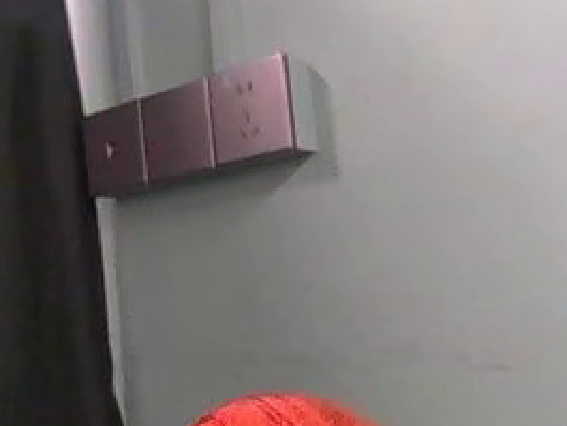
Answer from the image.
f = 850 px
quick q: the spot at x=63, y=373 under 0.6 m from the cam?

No.

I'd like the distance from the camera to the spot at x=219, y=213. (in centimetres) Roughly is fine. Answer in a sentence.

The spot at x=219, y=213 is at a depth of 83 cm.

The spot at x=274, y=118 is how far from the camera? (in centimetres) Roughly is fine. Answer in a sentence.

The distance from the camera to the spot at x=274, y=118 is 75 cm.

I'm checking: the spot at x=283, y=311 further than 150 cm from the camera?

No.

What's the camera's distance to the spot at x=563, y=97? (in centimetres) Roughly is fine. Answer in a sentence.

Relative to the camera, the spot at x=563, y=97 sits at a depth of 65 cm.

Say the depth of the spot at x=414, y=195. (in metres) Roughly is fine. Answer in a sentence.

Along the camera's viewing axis, the spot at x=414, y=195 is 0.72 m out.

